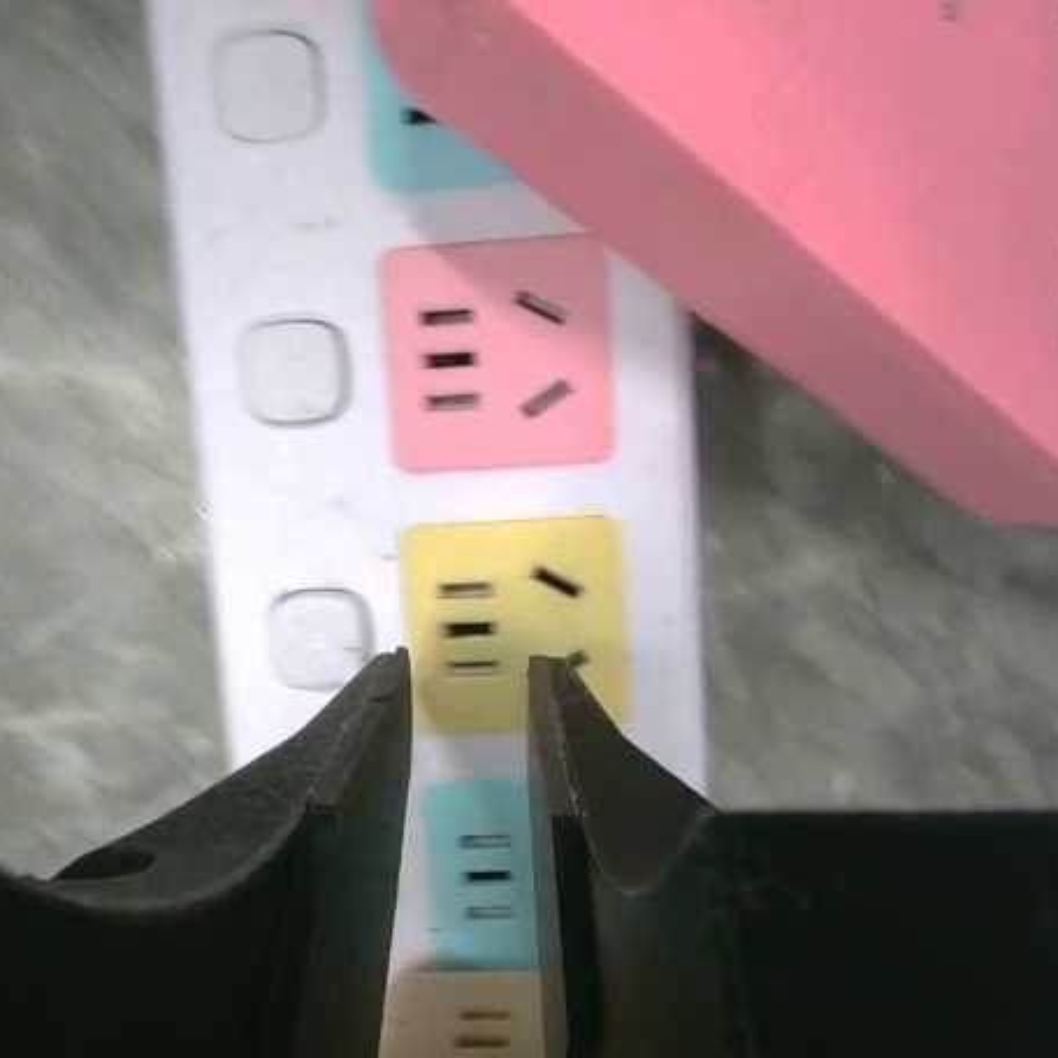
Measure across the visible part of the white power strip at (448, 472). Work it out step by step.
Actual size ≈ 7.6 cm
Endpoints: (206, 498), (693, 447)
Size in the image = √((693 − 206)² + (498 − 447)²) = 490 px
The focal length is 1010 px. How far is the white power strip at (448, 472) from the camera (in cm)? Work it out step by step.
Depth = focal length × actual size / size in the image = 1010 × 7.6 / 490 = 15.7 cm
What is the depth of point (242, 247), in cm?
15.2
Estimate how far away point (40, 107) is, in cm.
18.1
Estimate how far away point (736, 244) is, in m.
0.122
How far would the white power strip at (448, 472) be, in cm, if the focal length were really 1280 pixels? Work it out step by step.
Depth = focal length × actual size / size in the image = 1280 × 7.6 / 490 = 19.9 cm
